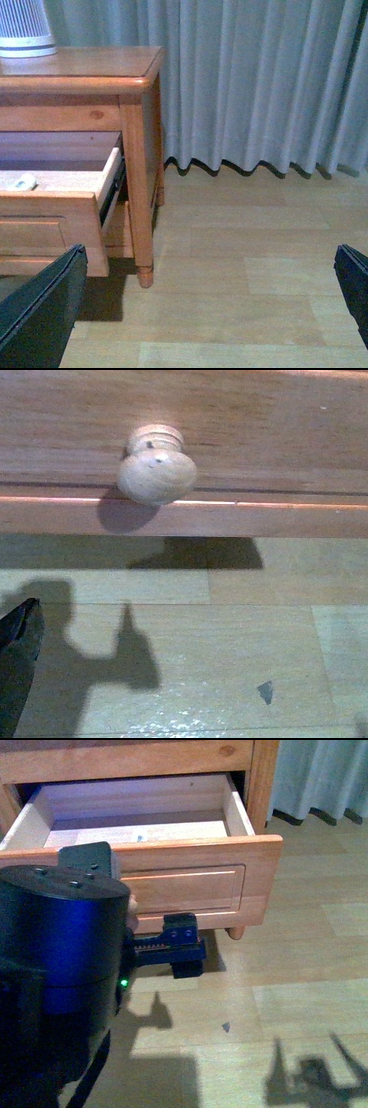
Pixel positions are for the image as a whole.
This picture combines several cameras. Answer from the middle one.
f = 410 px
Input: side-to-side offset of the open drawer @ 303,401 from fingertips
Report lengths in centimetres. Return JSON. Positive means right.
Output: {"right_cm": 3.3}
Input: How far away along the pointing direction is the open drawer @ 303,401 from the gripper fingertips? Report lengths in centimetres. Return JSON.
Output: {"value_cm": 5.3}
